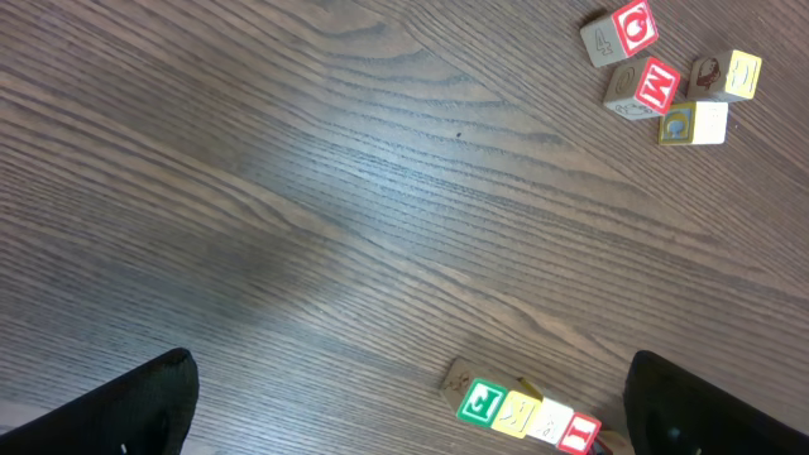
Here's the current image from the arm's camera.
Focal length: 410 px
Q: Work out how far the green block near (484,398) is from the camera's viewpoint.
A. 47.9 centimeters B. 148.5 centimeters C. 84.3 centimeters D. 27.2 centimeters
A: D. 27.2 centimeters
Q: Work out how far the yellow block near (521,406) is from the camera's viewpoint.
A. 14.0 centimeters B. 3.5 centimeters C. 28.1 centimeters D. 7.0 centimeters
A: C. 28.1 centimeters
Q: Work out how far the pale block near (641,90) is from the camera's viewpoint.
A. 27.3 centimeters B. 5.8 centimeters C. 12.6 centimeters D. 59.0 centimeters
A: A. 27.3 centimeters
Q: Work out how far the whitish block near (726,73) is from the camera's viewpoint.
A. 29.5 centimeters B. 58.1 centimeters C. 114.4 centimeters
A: A. 29.5 centimeters
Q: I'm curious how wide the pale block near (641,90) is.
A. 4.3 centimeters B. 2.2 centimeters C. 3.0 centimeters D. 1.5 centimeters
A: A. 4.3 centimeters
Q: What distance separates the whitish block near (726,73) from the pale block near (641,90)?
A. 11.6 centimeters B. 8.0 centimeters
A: B. 8.0 centimeters
